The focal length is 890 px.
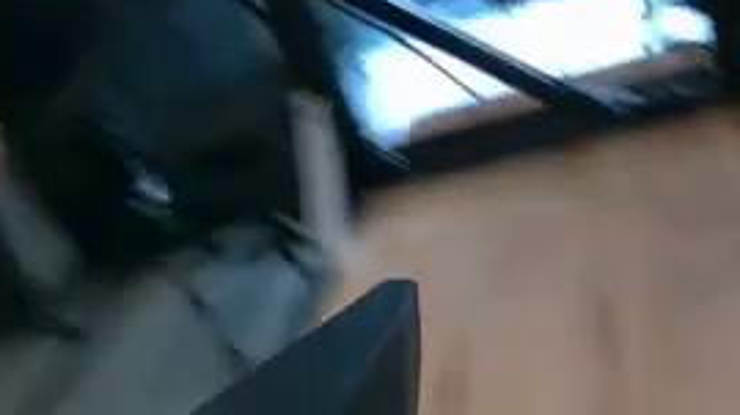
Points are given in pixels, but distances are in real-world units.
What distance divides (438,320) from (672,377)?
0.190 meters

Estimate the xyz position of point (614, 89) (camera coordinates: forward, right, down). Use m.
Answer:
(0.791, 0.226, -0.109)

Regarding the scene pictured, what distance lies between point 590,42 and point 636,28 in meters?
0.054

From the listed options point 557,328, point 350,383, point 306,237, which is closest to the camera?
point 350,383

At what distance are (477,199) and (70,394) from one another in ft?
7.461

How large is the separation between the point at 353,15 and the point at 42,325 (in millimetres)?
2794

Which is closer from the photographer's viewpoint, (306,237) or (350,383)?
(350,383)

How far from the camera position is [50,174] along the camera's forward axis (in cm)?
337.5

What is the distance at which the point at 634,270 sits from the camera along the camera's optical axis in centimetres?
58.7

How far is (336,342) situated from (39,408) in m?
2.917

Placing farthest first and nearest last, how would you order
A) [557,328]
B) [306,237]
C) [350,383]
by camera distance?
[306,237] > [557,328] > [350,383]

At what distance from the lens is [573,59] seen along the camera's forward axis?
0.931 meters

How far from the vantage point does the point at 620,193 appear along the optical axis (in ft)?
2.234

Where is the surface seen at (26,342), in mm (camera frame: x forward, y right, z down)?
(3221, -1113, 441)

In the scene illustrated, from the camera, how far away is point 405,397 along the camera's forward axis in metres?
0.096

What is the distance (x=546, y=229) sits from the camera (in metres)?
0.682

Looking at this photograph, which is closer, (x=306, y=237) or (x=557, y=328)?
(x=557, y=328)

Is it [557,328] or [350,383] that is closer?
[350,383]

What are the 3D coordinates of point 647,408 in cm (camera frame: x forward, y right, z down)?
(47.3, 15.2, 11.0)

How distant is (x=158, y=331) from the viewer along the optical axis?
9.478 ft

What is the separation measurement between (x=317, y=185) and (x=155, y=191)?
0.242m

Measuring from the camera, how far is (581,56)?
0.930 meters

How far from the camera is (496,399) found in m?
0.532
